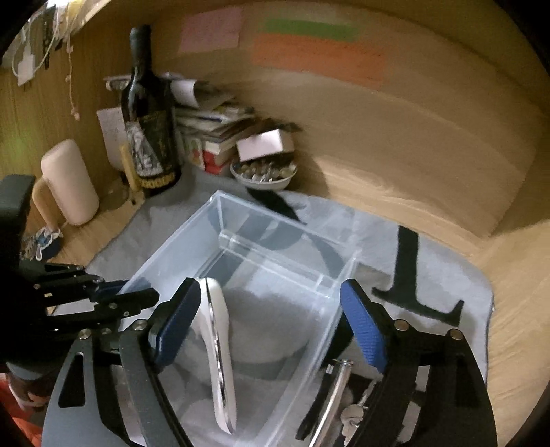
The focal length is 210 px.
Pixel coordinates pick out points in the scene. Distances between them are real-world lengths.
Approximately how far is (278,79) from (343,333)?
371 millimetres

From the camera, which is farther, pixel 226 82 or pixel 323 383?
pixel 226 82

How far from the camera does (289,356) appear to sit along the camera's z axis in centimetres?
18.1

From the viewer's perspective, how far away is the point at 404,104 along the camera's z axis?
222mm

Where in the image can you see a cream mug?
[67, 182]

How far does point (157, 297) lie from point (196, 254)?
0.077m

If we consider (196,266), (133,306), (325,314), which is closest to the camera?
(133,306)

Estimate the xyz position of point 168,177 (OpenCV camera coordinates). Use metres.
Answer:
(-0.152, -0.076, 0.287)

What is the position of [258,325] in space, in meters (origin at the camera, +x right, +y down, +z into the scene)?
(-0.011, 0.101, 0.202)

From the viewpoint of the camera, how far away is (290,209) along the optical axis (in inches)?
12.57

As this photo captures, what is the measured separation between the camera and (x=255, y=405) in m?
0.144

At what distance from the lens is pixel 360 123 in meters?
0.278

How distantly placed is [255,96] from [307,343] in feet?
1.231

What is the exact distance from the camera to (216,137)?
0.281 meters

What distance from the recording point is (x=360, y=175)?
13.08 inches

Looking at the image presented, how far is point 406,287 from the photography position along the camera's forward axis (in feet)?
0.780

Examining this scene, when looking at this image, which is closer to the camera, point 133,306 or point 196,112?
point 133,306

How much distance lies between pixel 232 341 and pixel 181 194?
0.231 metres
